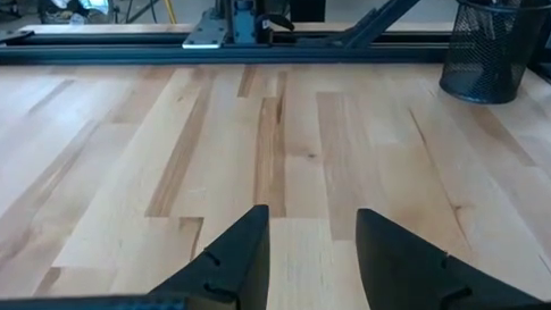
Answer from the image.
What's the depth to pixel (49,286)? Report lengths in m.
0.218
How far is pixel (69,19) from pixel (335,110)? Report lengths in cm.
300.9
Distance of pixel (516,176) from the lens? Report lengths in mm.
287
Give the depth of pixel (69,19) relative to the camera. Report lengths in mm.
2751
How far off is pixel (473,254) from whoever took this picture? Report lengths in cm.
22.6
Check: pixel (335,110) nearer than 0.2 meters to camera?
no
